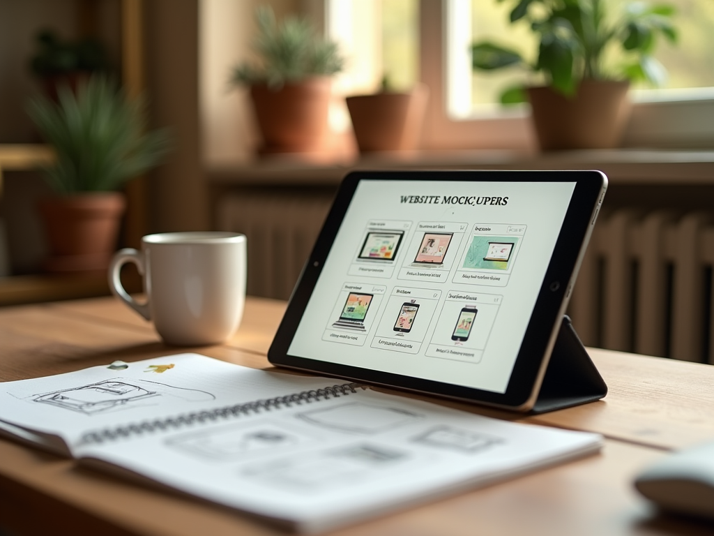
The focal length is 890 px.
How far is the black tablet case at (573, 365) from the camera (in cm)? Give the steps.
Edge pixels: (568, 316), (534, 414)
True size ≈ 8.5 cm
Apparent size = √((568 - 534)² + (414 - 316)²) = 104 px
Depth = focal length · true size / apparent size = 890 · 8.5 / 104 = 72.7 cm
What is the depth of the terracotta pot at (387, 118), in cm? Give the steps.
Edge pixels: (345, 99), (428, 99)
True size ≈ 18.5 cm
Apparent size = 428 - 345 = 83 px
Depth = focal length · true size / apparent size = 890 · 18.5 / 83 = 198.4 cm
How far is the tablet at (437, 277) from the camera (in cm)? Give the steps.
Edge pixels: (267, 358), (591, 360)
True size ≈ 28.2 cm
Apparent size = √((591 - 267)² + (360 - 358)²) = 324 px
Depth = focal length · true size / apparent size = 890 · 28.2 / 324 = 77.5 cm
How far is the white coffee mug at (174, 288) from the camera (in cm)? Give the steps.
Edge pixels: (109, 286), (246, 286)
True size ≈ 14.9 cm
Apparent size = 246 - 109 = 137 px
Depth = focal length · true size / apparent size = 890 · 14.9 / 137 = 96.8 cm
